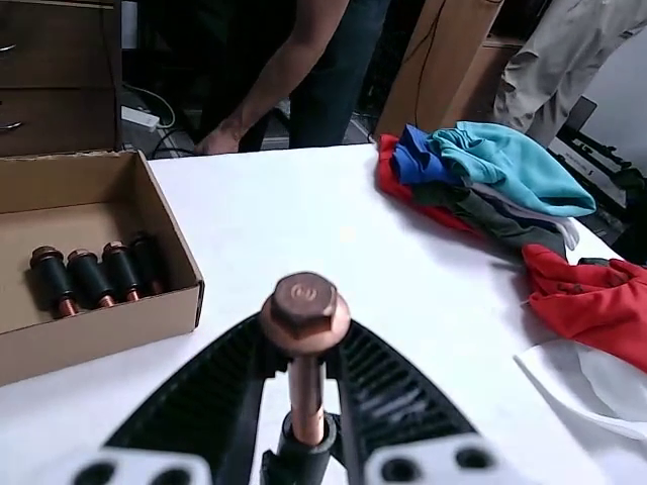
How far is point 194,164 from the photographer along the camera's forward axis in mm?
465

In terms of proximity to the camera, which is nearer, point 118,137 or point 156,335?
point 156,335

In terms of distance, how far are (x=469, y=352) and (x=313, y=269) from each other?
148 millimetres

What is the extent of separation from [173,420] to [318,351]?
38mm

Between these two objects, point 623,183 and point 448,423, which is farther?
point 623,183

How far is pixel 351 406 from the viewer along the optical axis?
0.09m

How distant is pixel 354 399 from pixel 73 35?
113.7cm

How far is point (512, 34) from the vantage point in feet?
5.77

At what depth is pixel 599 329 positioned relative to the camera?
36.5 centimetres

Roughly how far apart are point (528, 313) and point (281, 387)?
0.838ft

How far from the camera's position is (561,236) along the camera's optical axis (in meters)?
0.48

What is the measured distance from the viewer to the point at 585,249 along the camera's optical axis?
1.801 ft

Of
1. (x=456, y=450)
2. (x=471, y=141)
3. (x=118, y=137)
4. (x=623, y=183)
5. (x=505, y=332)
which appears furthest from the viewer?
(x=623, y=183)

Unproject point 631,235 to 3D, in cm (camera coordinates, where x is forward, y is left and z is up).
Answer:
(160.4, -107.7, 2.2)

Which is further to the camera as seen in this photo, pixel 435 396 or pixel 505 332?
pixel 505 332

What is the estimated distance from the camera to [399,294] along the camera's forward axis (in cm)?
40.7

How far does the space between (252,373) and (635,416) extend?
14.09 inches

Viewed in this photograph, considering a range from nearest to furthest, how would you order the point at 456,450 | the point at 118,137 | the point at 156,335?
the point at 456,450 < the point at 156,335 < the point at 118,137

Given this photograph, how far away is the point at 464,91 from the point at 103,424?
1.75 metres

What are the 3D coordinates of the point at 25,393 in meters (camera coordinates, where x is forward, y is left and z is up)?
(0.265, 0.173, -0.088)

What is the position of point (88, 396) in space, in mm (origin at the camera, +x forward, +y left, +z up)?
(274, 141, -92)

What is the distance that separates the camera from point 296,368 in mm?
117

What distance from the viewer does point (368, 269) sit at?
42.1cm
